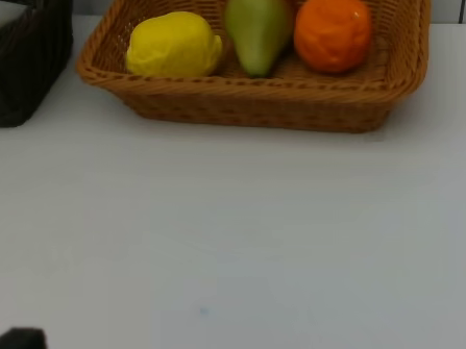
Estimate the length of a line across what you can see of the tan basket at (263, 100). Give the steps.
True span ≈ 30.0 cm
Opposite edges: (84, 45), (429, 50)
Span in pixels = √((429 − 84)² + (50 − 45)²) = 345 px
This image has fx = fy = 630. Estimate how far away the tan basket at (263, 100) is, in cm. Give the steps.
Depth = focal length × true span / span in pixels = 630 × 30.0 / 345 = 54.8 cm
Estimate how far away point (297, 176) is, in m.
0.532
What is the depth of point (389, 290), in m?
0.446
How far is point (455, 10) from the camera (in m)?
0.649
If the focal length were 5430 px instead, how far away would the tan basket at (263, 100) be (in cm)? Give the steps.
Depth = focal length × true span / span in pixels = 5430 × 30.0 / 345 = 472.2 cm
